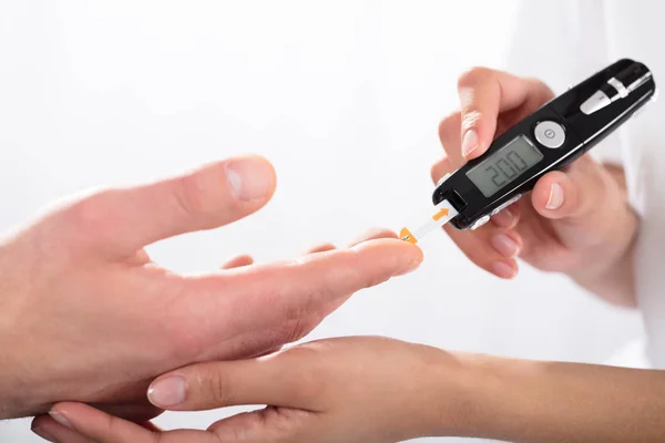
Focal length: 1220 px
- Can you tell if the point at [523, 305] is closer to the camera than the black plastic casing seen at [552, 158]?
[A] Yes [B] No
- [B] No
- What's the distance to the digital display screen seen at [504, 165] from the camera position?
[A] 787 mm [B] 1373 mm [C] 452 mm
- [C] 452 mm
- depth from camera for the point at [232, 102]
[A] 1051 mm [B] 647 mm
- [B] 647 mm
- camera to the point at [589, 261] distance pls
[A] 528 mm [B] 801 mm
- [A] 528 mm
- Tell me the distance from the camera to the point at [13, 346].
[A] 239 mm [B] 387 mm
- [B] 387 mm
